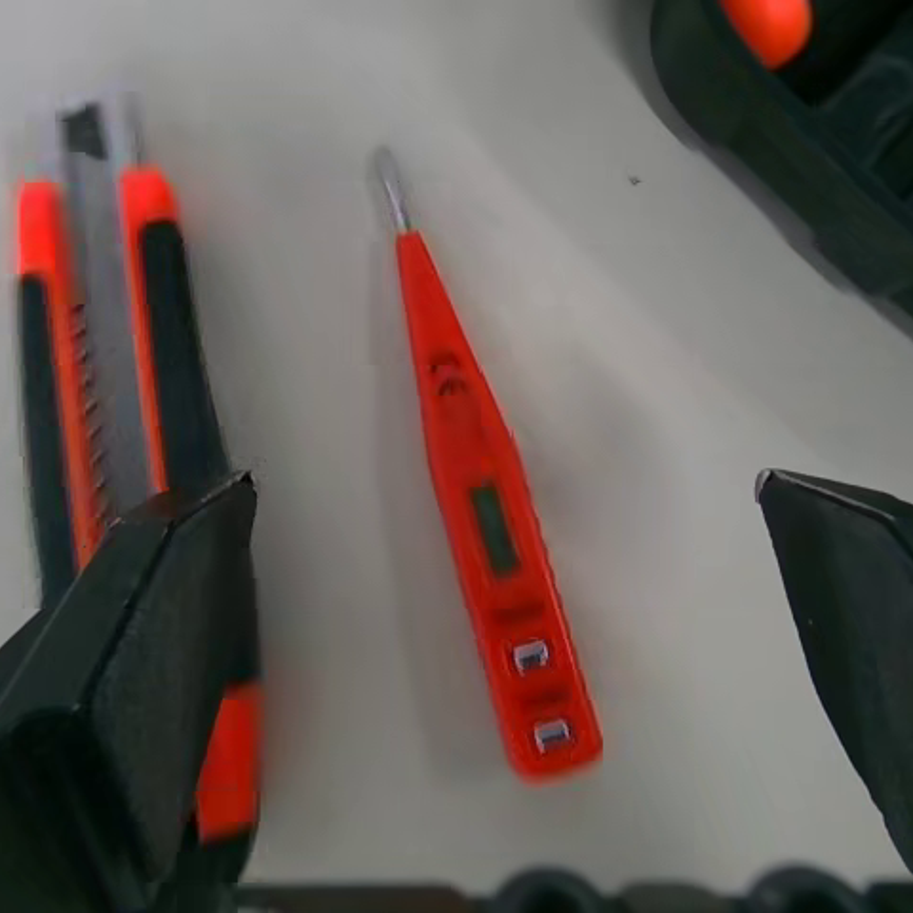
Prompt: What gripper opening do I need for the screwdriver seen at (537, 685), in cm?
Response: The screwdriver seen at (537, 685): about 1.6 centimeters.

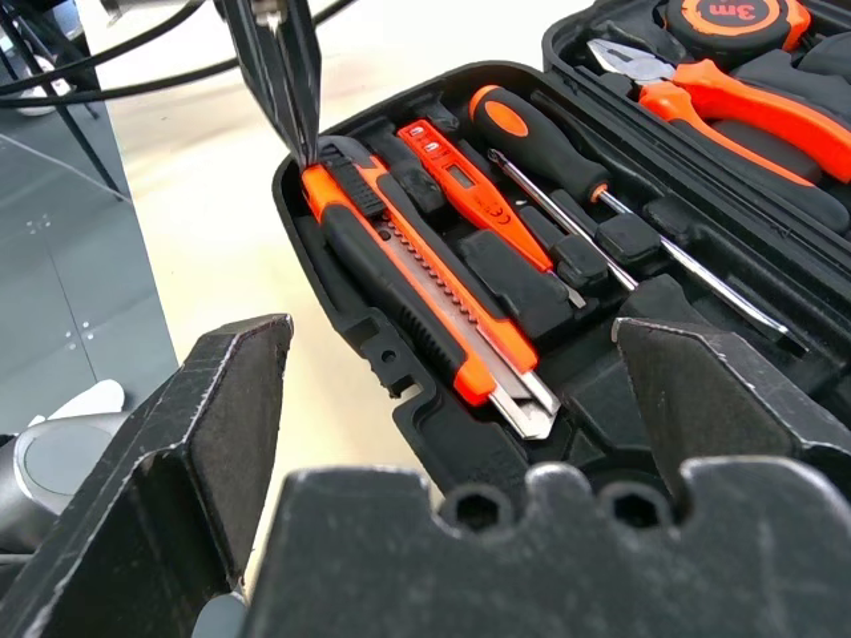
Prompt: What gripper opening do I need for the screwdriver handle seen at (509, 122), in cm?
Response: The screwdriver handle seen at (509, 122): about 2.4 centimeters.

